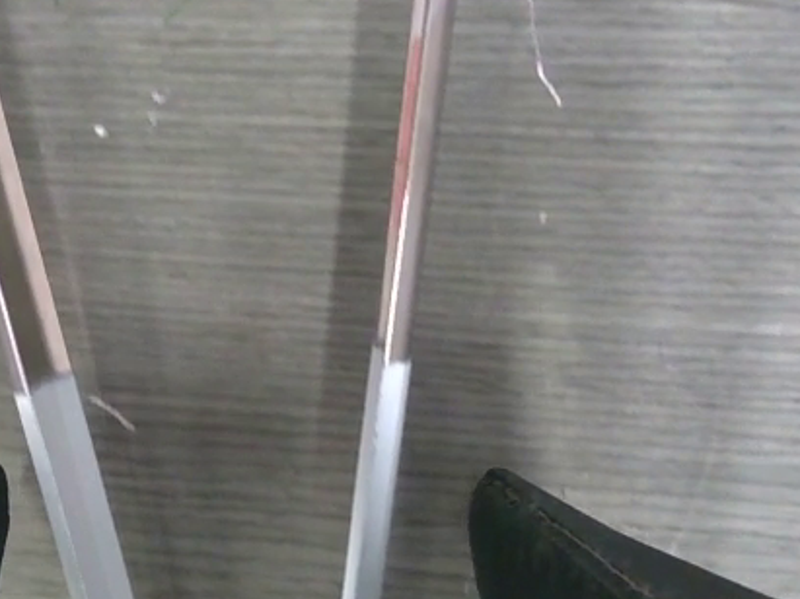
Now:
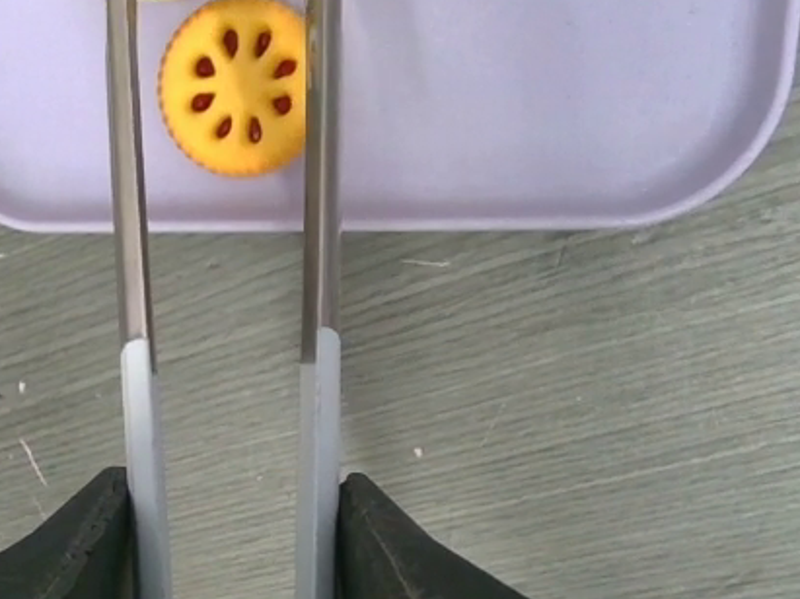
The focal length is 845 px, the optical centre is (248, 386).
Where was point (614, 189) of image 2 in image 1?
out of view
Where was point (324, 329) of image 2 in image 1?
moved
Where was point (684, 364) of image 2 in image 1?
out of view
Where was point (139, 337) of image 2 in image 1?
moved
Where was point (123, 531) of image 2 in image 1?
on the gripper
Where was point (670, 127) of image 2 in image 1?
out of view
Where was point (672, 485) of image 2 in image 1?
out of view
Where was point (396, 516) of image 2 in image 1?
on the gripper
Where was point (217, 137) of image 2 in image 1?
out of view
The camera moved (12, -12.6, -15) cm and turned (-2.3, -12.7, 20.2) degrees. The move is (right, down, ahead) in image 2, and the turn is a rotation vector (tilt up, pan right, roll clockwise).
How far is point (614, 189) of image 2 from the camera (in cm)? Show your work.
Same point in image 1: out of view, so can't triangulate
Depth by eye ≈ 20.8 cm
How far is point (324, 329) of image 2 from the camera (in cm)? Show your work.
Same point in image 1: it moved, so can't triangulate
Depth by eye ≈ 13.7 cm
